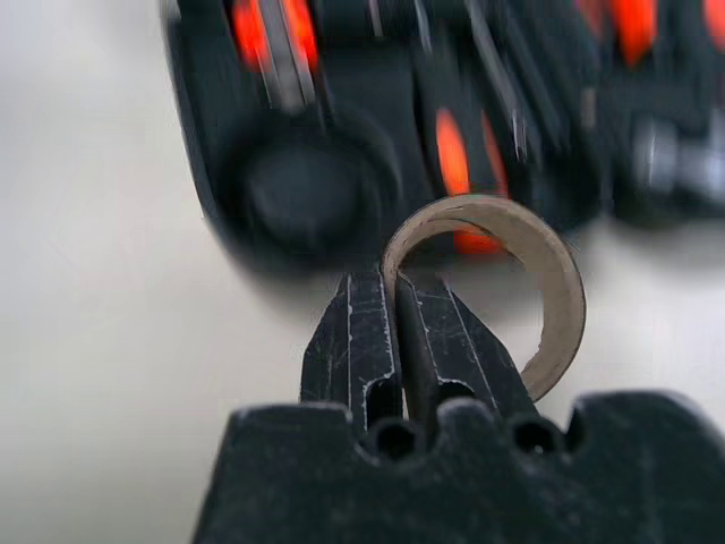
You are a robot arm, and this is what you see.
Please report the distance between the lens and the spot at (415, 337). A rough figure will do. 3 inches
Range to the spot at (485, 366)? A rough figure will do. 3 inches
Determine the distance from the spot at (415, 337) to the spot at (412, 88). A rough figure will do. 5 inches
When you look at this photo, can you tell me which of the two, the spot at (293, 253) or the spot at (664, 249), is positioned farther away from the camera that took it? the spot at (664, 249)
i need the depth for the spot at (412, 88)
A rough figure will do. 7 inches
